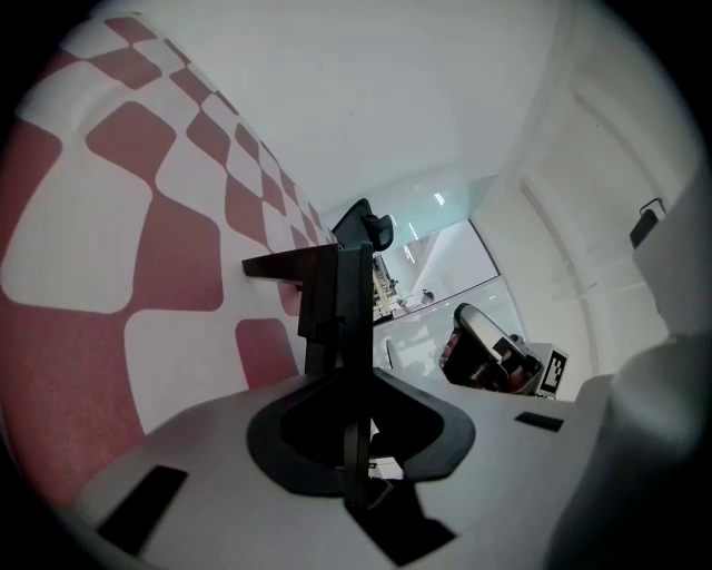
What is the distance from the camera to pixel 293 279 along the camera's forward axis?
115 mm

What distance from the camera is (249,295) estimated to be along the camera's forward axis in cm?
13.4

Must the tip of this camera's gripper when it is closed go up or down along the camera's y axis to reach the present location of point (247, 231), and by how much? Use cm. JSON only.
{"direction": "up", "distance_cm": 11.5}

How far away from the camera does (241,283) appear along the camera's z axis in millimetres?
129

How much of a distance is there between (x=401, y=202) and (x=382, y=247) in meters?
0.544

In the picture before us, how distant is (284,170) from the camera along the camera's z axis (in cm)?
33.6

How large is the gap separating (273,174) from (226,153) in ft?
0.441

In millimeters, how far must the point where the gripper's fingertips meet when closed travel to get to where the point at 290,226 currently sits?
265

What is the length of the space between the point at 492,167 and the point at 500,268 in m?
1.206

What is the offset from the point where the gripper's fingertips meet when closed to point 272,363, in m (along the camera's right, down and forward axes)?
(-0.081, 0.011, 0.018)

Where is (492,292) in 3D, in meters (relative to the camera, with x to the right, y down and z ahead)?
(1.626, 0.055, 1.722)

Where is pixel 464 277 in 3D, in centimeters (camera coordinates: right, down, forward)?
(137.3, -12.9, 195.7)

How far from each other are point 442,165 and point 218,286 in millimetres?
1572

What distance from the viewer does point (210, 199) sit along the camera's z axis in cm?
11.4

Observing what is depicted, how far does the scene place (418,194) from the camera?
4.426ft

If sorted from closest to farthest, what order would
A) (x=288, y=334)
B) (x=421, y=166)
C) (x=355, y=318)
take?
(x=355, y=318)
(x=288, y=334)
(x=421, y=166)

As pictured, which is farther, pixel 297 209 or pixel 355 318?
pixel 297 209

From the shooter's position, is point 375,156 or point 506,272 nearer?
point 375,156

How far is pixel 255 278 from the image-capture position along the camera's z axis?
147 mm

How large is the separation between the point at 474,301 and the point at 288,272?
220.1 cm

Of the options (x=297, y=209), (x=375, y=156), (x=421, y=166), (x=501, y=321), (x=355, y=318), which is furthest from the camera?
(x=501, y=321)

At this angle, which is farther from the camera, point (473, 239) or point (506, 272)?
point (473, 239)

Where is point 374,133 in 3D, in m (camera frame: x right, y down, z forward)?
(0.093, -0.877, 0.750)

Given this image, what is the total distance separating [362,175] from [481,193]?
1457mm

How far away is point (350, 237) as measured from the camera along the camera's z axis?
1.058 metres

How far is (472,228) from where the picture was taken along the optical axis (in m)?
1.936

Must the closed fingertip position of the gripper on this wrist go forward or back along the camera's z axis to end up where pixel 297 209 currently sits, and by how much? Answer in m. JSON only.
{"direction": "forward", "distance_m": 0.232}
